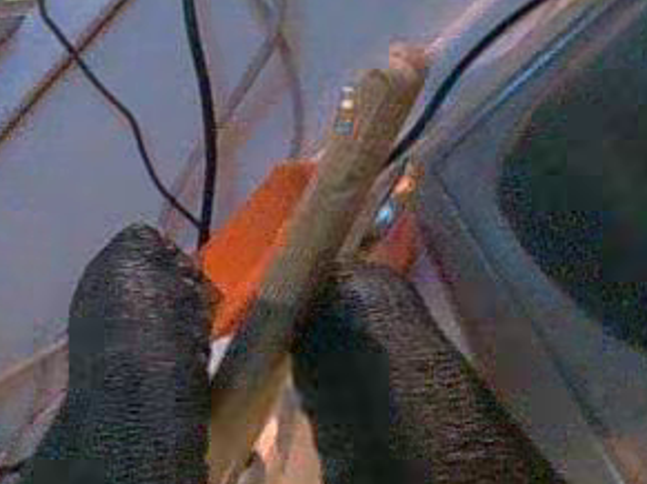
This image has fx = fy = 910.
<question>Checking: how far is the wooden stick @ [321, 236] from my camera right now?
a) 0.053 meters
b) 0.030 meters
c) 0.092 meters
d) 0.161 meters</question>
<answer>c) 0.092 meters</answer>
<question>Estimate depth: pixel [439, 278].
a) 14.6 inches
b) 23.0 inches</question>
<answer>a) 14.6 inches</answer>
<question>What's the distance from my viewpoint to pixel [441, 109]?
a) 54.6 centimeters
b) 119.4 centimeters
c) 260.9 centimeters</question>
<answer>a) 54.6 centimeters</answer>
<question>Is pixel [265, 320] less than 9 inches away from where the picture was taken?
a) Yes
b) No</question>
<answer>a) Yes</answer>
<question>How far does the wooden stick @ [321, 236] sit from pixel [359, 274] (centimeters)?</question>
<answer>0.6 centimeters</answer>
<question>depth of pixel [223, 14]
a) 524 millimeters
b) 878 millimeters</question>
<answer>a) 524 millimeters</answer>
